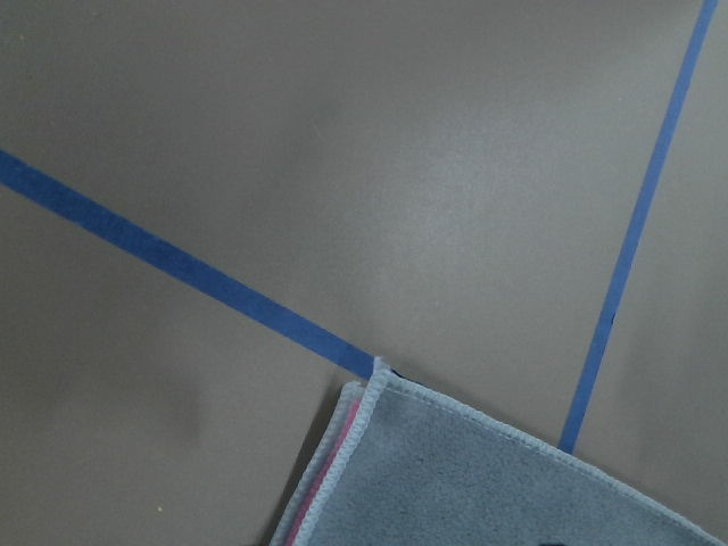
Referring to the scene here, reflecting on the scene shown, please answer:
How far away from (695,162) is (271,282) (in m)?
0.266

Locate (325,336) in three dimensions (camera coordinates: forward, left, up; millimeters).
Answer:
(217, 16, -25)

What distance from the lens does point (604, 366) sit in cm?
27.2

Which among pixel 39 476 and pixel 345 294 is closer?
pixel 39 476

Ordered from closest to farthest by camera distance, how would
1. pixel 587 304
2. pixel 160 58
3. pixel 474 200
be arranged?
1. pixel 160 58
2. pixel 474 200
3. pixel 587 304

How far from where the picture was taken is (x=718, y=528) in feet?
0.966

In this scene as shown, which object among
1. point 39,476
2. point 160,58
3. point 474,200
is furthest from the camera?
point 474,200

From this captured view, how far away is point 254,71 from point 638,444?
26.3cm

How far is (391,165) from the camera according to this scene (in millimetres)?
236

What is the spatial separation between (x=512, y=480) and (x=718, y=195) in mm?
219

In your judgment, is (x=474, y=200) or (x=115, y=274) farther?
(x=474, y=200)

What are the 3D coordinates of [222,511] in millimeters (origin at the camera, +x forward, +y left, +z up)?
(196, 53, -88)

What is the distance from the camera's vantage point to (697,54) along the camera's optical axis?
1.061 feet

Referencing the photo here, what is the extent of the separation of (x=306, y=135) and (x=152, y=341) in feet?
0.336

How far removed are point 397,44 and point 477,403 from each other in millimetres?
168

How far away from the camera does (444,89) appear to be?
0.250 meters

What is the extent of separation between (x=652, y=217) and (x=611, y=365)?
88 mm

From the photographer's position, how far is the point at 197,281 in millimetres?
200

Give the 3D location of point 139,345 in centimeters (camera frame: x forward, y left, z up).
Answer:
(19.0, 8.1, -2.5)

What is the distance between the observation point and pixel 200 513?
0.632 feet

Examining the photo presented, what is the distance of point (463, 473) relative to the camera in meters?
0.234

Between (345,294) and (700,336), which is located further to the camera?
(700,336)

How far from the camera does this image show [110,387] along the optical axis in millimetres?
185
